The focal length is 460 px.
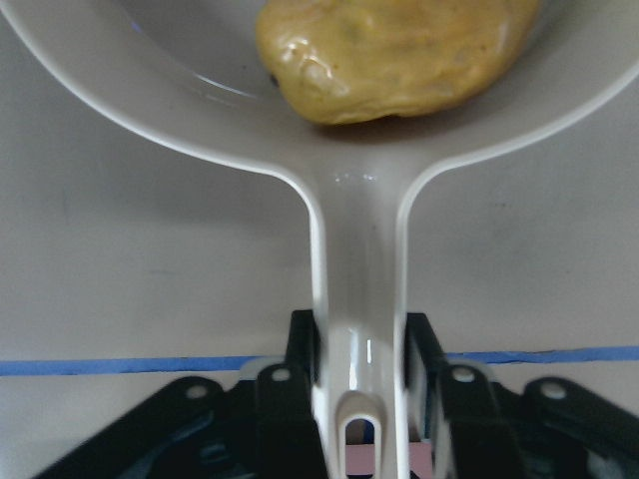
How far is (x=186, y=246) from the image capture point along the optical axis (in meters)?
0.22

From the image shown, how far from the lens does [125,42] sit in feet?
0.54

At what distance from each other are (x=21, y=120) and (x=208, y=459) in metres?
0.17

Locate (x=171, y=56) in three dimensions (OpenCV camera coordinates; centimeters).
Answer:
(-6.0, -7.2, 18.3)

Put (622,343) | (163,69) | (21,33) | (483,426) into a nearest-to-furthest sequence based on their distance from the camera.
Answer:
1. (483,426)
2. (21,33)
3. (163,69)
4. (622,343)

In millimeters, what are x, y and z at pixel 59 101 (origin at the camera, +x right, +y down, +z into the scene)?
(-108, -56, 188)

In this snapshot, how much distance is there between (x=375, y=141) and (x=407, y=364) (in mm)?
75

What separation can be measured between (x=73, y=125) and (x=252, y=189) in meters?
0.08

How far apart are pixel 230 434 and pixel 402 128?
0.374ft

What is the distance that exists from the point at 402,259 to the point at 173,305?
0.13 m

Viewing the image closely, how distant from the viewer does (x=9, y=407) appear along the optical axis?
23.9 cm

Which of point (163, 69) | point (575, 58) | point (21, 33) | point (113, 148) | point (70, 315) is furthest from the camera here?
point (70, 315)

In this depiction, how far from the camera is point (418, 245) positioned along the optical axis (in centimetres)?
22.5

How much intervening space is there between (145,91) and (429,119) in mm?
97

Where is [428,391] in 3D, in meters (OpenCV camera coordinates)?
(0.026, 0.039, 0.116)

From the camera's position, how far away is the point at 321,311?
0.15m

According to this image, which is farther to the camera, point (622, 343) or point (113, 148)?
point (622, 343)

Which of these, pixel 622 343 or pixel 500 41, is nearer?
pixel 500 41

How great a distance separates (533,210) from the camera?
0.22 meters

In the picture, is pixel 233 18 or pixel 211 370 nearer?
pixel 233 18

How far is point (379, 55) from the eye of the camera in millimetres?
142

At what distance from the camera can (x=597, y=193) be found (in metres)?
0.22

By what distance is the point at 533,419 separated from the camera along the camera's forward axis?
0.326 feet
